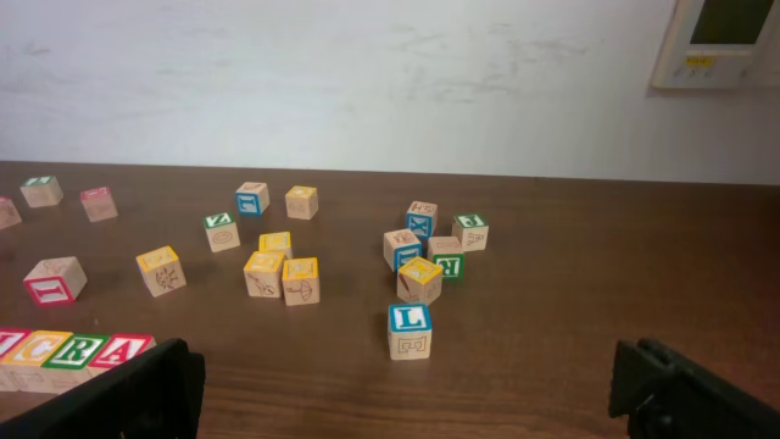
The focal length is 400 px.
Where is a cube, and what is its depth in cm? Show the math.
Location: (410, 327)
Edges: (410, 304), (410, 359)
Size in pixels = 359 - 304 = 55 px
Actual size: about 4.1 cm
Distance = focal length * actual size / size in pixels = 400 * 4.1 / 55 = 29.8 cm
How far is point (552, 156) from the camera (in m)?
0.602
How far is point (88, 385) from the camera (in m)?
0.068
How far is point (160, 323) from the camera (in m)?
0.337
